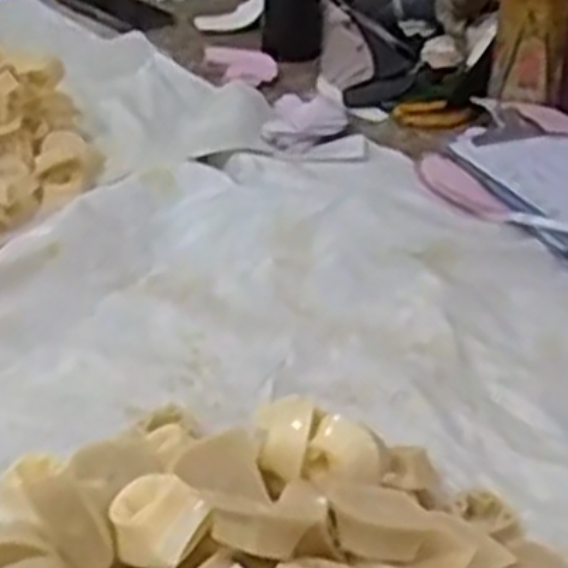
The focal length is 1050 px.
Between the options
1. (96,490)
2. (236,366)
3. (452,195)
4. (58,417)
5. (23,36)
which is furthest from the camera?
(23,36)

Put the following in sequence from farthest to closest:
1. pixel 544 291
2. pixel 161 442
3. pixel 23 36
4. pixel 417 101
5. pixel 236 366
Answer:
1. pixel 23 36
2. pixel 417 101
3. pixel 544 291
4. pixel 236 366
5. pixel 161 442

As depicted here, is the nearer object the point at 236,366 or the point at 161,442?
the point at 161,442

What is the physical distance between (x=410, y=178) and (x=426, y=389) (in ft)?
1.004

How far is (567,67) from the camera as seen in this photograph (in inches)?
39.04

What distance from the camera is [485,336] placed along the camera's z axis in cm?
72.3

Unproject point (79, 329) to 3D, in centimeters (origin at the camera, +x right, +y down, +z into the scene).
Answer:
(-13.5, 3.0, 68.9)

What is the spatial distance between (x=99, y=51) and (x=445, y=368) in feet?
1.979

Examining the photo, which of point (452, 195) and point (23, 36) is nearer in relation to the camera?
point (452, 195)

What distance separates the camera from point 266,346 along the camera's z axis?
0.696 m

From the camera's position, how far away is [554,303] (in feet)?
2.451

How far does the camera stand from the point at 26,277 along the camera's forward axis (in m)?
0.708

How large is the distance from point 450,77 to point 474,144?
14.6 centimetres

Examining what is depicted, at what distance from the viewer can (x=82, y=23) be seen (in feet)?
4.068

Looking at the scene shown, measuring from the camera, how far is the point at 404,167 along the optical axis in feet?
3.065

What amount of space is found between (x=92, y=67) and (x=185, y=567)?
0.735 meters

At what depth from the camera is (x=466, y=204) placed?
0.876m

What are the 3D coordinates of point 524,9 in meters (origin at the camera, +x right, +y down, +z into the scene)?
(0.213, -0.244, 0.950)

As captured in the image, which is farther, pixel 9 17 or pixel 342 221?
pixel 9 17

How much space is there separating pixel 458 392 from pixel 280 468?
0.538 ft

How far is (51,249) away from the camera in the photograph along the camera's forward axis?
2.404ft

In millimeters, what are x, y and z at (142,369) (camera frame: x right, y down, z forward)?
(-91, 55, 670)

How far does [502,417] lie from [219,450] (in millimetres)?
202
